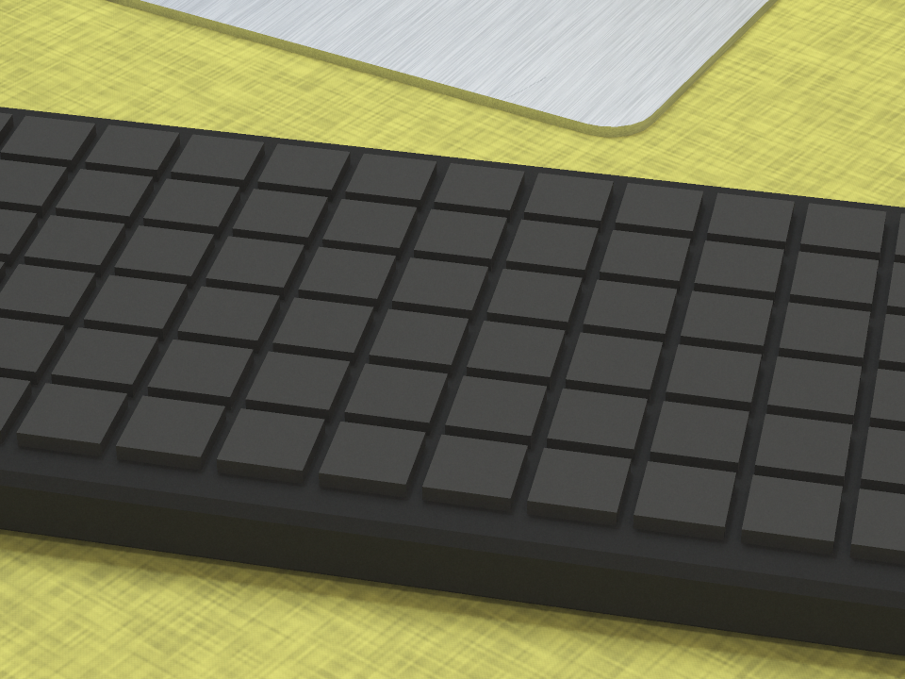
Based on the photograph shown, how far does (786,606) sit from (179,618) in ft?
0.349

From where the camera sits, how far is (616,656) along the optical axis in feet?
1.527

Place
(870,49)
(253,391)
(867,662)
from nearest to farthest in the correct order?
1. (867,662)
2. (253,391)
3. (870,49)

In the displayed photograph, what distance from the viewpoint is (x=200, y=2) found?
2.172 ft

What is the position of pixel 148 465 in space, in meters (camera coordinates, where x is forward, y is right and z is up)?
(0.488, -0.055, -0.023)

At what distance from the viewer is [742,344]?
1.689 ft

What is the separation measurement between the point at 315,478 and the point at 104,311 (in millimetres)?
66

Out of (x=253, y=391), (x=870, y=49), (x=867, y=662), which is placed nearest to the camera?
(x=867, y=662)

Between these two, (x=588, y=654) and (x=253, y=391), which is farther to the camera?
(x=253, y=391)

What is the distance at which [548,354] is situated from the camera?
51.2cm

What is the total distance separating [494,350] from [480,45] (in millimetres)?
150

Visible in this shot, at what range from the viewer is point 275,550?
481 mm

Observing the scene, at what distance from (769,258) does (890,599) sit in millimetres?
102

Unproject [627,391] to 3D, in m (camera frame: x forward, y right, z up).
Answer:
(0.503, 0.033, -0.010)

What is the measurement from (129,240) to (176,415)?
0.067 meters

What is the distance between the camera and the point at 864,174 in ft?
1.967

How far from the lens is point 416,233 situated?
1.814ft

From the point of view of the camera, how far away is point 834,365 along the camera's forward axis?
0.509 metres

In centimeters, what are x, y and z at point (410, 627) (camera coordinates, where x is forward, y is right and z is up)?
(47.2, -0.7, -5.1)

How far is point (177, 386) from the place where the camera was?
50.3 centimetres

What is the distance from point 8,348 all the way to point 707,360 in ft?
0.437

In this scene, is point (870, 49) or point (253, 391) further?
point (870, 49)
